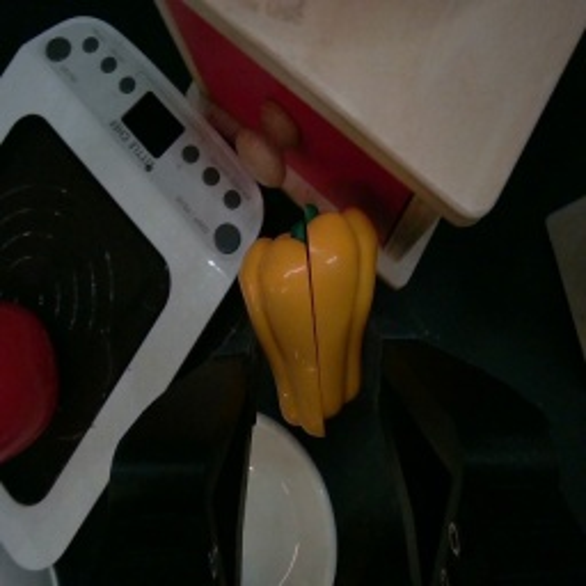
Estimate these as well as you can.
### How far away from the viewer does the white scale at pixel (115, 275) sit? (Unit: mm) Reply in plain English.
Roughly 156 millimetres.

### distance the point at (127, 374) and the white scale at pixel (115, 275)
(Unit: mm) Reply in plain English.
~32 millimetres

### distance camera the point at (360, 545)
(Unit: mm) Reply in plain English.
The camera is 160 millimetres from the point at (360, 545).

### Tell me the distance between the point at (383, 291) and the point at (557, 365). (Unit: mm) Reply in plain English.
I get 83 millimetres.

### What's the depth of the point at (127, 374) in this frame? (Unit: mm) Reply in plain English.
Roughly 152 millimetres from the viewpoint.

### what depth is the point at (67, 525) at
(Unit: mm) Reply in plain English.
Roughly 151 millimetres from the viewpoint.

### Estimate the real-world distance between the point at (67, 525) and the point at (355, 561). (Unit: mm) Reply in plain English.
Estimated: 125 millimetres.

### Can you tell if the point at (383, 291) is more than 300 millimetres away from the camera?
Nope

